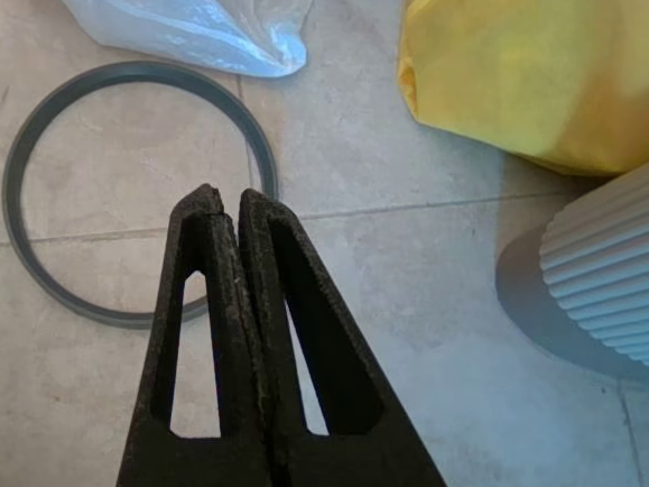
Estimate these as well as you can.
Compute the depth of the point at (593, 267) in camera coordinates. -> 547 mm.
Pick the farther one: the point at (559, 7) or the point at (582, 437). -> The point at (582, 437), I'd say.
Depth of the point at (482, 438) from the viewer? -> Maybe 672 mm.
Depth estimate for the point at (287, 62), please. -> Around 678 mm.
